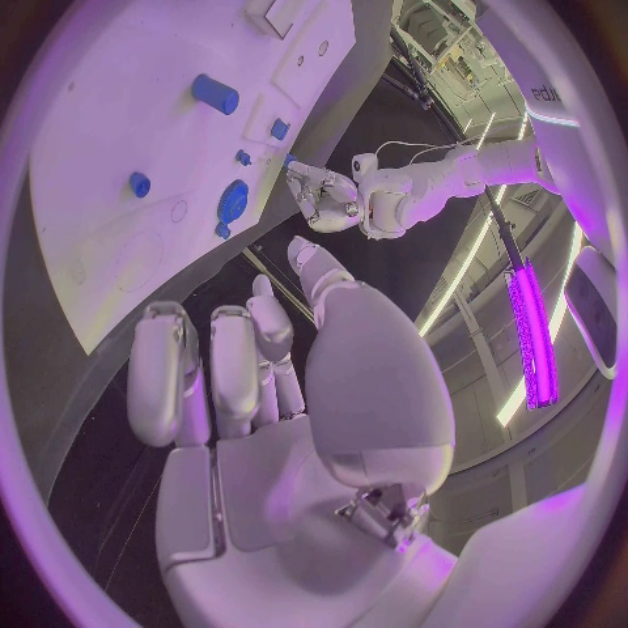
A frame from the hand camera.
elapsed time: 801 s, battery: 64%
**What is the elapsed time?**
801 s

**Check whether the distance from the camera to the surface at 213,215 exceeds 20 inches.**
no

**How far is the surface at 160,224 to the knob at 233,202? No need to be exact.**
Approximately 5 inches.

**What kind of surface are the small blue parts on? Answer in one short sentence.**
They are on a flat, pale board or tabletop.

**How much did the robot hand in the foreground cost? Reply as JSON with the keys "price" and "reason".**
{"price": null, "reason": "The photo can't show what the hand cost."}

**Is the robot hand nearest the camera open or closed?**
Open, holding nothing

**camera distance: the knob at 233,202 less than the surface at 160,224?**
no

